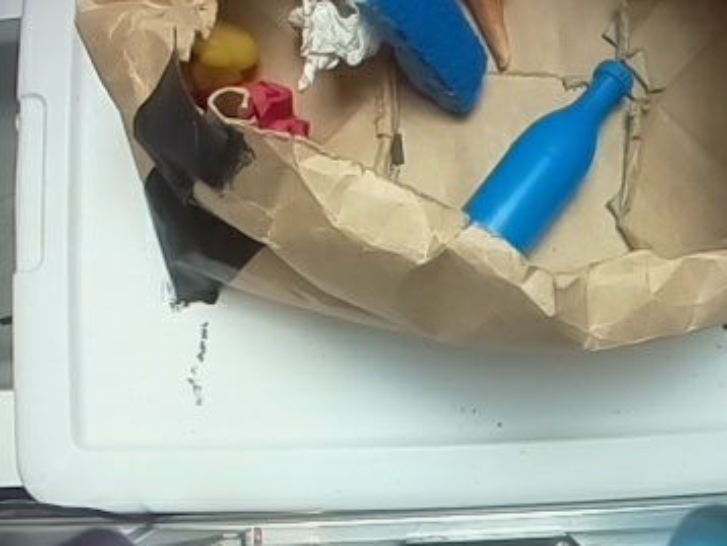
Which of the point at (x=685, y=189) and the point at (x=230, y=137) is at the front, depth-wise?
The point at (x=230, y=137).
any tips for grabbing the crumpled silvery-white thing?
grip lightly, it can crush easily
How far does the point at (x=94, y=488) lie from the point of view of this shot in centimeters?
29.0 cm.
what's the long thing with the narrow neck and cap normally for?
holding liquid
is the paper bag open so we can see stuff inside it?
yes, it's open
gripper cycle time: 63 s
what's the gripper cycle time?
63 s
